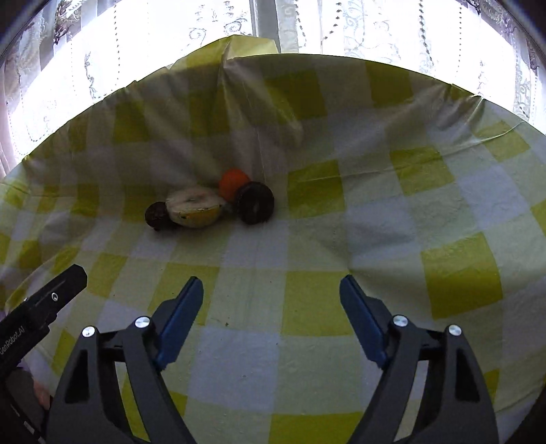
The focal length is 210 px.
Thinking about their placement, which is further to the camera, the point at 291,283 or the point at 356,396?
the point at 291,283

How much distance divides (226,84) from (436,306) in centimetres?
27.2

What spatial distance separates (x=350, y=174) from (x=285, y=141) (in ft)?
0.257

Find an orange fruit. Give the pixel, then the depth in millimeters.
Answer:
(233, 183), 206 millimeters

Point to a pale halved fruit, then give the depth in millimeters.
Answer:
[195, 208], 191 millimeters

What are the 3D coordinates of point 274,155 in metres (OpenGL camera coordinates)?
(0.003, 0.076, -0.223)

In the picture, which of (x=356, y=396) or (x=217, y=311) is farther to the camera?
(x=217, y=311)

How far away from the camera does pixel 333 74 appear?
0.570 ft

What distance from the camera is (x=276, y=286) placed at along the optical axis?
160 mm

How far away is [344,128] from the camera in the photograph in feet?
0.654

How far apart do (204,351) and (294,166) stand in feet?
0.634

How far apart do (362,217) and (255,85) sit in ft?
0.554

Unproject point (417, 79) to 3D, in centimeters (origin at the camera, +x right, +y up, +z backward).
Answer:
(17.0, 17.1, -15.6)

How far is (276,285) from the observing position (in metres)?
0.161

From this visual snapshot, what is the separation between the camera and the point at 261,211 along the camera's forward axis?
0.204m

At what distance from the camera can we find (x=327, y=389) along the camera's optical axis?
9.9 centimetres

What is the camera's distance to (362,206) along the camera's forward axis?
179mm

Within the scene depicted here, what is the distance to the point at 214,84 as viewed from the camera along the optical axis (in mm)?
185
